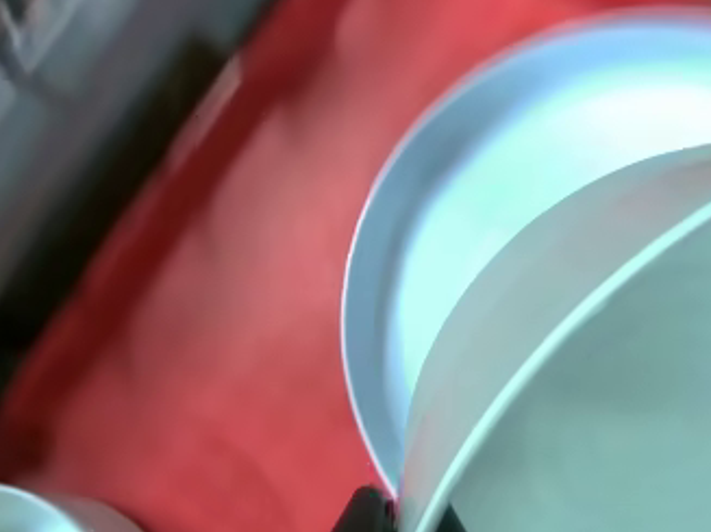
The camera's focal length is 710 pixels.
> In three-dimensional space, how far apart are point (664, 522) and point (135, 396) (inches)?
around 7.7 in
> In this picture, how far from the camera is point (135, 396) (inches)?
around 10.5 in
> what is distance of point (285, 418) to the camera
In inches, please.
around 9.8 in
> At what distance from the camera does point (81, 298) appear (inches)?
around 10.5 in
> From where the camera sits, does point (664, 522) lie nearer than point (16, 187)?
yes
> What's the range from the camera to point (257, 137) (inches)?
around 10.6 in
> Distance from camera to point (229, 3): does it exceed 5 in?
yes
